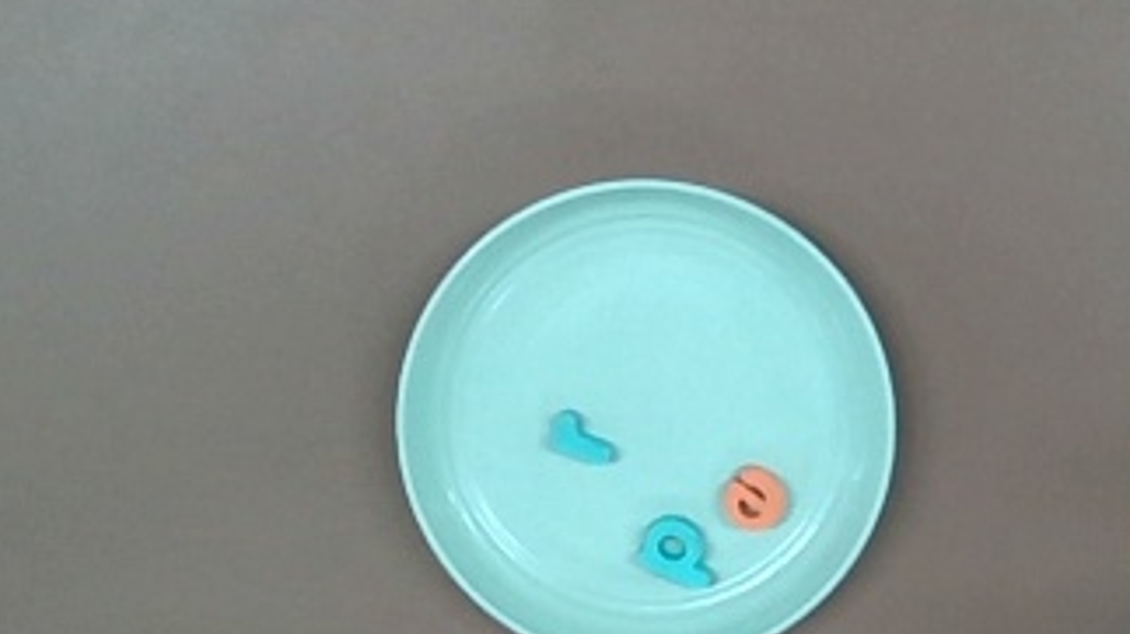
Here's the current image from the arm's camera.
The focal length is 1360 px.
Need depth of the blue plate at (641, 341) from the camera.
Answer:
22 inches
Is the blue plate at (641, 341)'s width bigger than 20 inches? Write 1 for yes and 0 for no.
Answer:
0
